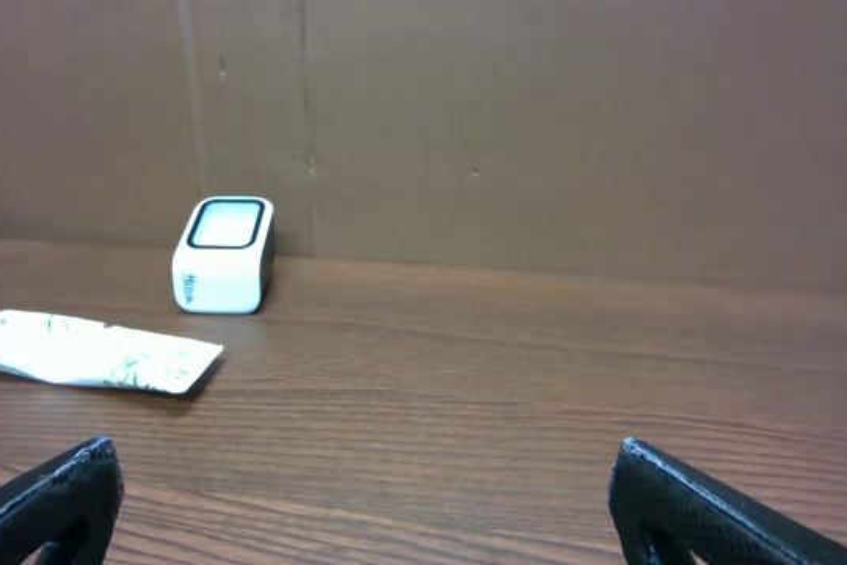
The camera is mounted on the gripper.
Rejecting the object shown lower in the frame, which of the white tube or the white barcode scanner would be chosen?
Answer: the white barcode scanner
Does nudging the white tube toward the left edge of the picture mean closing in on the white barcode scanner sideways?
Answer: no
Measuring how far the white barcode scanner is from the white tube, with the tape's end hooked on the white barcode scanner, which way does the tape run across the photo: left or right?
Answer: left
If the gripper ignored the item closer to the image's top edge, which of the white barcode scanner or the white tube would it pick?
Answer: the white tube
